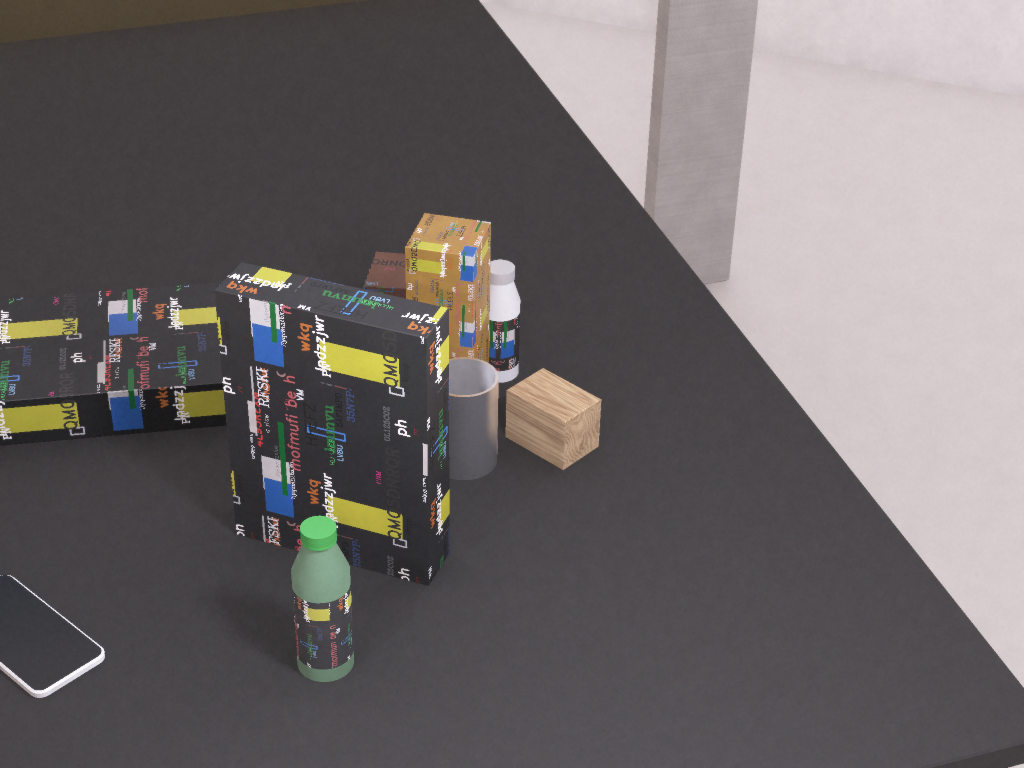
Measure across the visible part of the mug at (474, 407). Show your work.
Actual size ≈ 11.9 cm
Opposite edges: (474, 358), (474, 478)
Apparent size = 478 - 358 = 120 px
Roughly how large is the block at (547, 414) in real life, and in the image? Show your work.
Actual size ≈ 10.8 cm
Opposite edges: (507, 392), (598, 444)
Apparent size = √((598 - 507)² + (444 - 392)²) = 105 px
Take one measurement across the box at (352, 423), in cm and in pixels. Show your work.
Actual size ≈ 20.8 cm
Opposite edges: (226, 423), (448, 423)
Apparent size = 448 - 226 = 222 px
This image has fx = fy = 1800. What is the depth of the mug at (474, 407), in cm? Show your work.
Distance = focal length · actual size / apparent size = 1800 · 11.9 / 120 = 178.5 cm
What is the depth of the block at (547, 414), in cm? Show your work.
Distance = focal length · actual size / apparent size = 1800 · 10.8 / 105 = 185.1 cm
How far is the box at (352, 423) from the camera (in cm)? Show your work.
Distance = focal length · actual size / apparent size = 1800 · 20.8 / 222 = 168.6 cm
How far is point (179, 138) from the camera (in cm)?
236.6
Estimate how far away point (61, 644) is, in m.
1.574
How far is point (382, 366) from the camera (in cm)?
153.2
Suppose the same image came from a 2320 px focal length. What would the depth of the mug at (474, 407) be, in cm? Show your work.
Distance = focal length · actual size / apparent size = 2320 · 11.9 / 120 = 230.1 cm
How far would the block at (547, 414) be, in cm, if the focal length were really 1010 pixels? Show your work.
Distance = focal length · actual size / apparent size = 1010 · 10.8 / 105 = 103.9 cm
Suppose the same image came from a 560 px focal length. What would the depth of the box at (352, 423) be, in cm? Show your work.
Distance = focal length · actual size / apparent size = 560 · 20.8 / 222 = 52.5 cm
